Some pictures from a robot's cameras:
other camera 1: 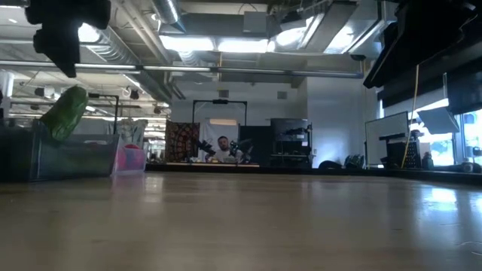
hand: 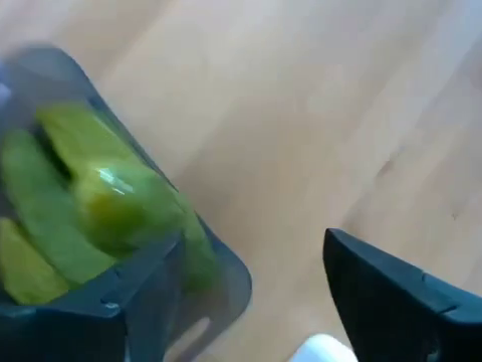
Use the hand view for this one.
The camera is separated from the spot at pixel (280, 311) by 30 cm.
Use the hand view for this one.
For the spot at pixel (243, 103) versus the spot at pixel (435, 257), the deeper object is the spot at pixel (435, 257).
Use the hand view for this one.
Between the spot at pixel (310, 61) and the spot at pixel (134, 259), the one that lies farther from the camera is the spot at pixel (310, 61).
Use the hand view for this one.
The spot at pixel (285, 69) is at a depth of 29 cm.
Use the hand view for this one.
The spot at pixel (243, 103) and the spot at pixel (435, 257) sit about 24 cm from each other.
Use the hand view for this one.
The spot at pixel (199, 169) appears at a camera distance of 27 cm.
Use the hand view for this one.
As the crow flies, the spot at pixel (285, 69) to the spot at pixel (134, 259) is 25 cm.
